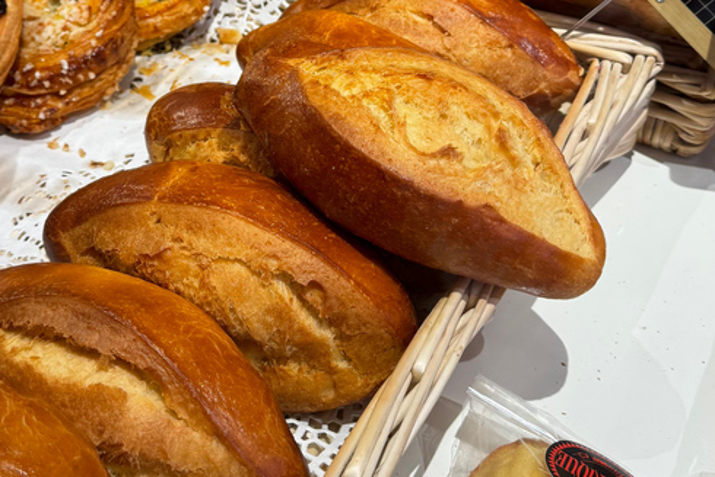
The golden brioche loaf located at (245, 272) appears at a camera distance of 34 cm.
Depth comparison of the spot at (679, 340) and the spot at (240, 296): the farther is the spot at (679, 340).
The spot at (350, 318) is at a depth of 33 cm.
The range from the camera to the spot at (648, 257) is 45 cm.
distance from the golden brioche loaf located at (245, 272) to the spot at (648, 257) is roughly 22 cm
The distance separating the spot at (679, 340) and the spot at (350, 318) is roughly 17 cm.
